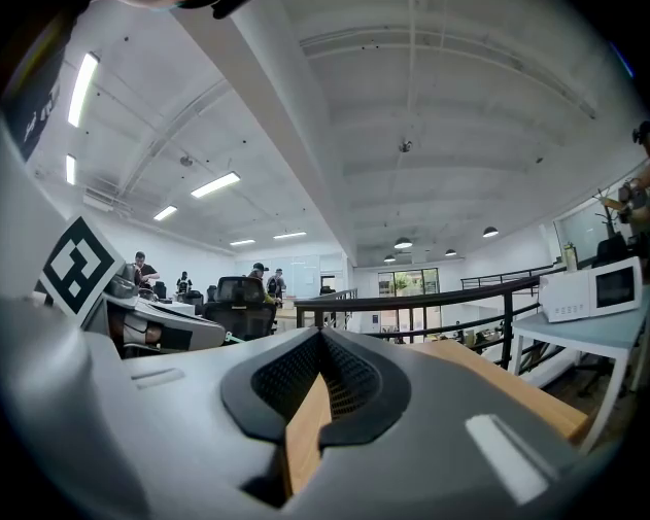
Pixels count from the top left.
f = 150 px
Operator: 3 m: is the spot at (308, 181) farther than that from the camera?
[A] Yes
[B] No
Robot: [B] No
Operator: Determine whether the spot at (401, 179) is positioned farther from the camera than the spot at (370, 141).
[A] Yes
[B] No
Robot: [A] Yes
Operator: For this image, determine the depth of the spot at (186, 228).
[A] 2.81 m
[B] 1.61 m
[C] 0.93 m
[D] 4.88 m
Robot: [D] 4.88 m
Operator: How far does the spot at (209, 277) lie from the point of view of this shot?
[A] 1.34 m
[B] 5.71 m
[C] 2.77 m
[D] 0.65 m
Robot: [B] 5.71 m
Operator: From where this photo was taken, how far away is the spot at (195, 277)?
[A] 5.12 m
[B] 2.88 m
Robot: [A] 5.12 m
